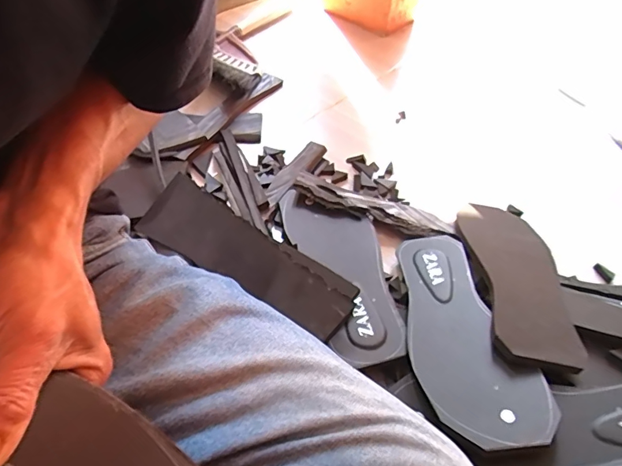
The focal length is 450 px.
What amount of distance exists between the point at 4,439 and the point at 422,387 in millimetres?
305

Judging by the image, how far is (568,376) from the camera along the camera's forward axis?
378mm

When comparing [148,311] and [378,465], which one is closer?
[378,465]

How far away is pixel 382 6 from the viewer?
88.2 cm

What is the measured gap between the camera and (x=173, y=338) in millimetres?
315

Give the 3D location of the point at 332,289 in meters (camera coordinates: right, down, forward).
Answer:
(0.020, 0.055, 0.430)

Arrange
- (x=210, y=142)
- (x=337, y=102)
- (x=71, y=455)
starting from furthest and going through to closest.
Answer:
(x=337, y=102), (x=210, y=142), (x=71, y=455)

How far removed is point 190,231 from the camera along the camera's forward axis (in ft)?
1.66

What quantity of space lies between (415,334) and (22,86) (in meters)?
0.37

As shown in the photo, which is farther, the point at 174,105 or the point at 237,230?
the point at 237,230

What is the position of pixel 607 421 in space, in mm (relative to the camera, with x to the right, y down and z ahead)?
(233, 148, 351)

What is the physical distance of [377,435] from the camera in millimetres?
266

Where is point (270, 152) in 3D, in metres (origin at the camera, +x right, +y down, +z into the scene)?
(-0.059, -0.117, 0.648)

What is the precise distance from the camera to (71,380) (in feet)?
0.70

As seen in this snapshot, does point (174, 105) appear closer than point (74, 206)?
No

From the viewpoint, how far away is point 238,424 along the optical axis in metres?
0.28

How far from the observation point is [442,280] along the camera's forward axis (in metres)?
0.47

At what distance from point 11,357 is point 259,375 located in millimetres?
147

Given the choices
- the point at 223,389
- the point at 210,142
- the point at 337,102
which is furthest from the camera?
the point at 337,102

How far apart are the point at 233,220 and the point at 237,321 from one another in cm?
18.0

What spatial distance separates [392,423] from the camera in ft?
0.90

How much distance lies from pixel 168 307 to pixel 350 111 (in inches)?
19.89

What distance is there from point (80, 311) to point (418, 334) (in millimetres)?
310
